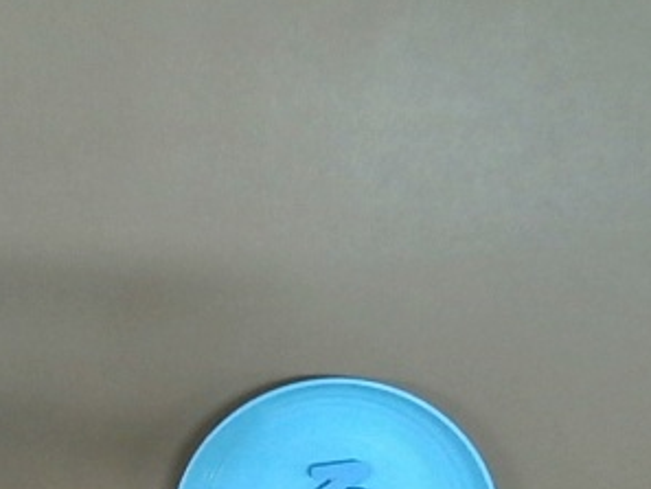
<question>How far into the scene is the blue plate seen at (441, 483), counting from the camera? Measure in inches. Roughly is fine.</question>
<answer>Roughly 20 inches.</answer>
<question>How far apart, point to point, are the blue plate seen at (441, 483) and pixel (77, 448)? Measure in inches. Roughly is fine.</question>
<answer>They're about 9 inches apart.</answer>
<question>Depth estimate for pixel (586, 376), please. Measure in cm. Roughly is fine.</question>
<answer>The camera is 51 centimeters from pixel (586, 376).</answer>
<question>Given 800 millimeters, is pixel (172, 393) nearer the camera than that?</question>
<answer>Yes</answer>
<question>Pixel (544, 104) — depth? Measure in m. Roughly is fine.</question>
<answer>That's 0.50 meters.</answer>
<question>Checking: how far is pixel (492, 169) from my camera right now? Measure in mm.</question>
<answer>The depth is 502 millimeters.</answer>
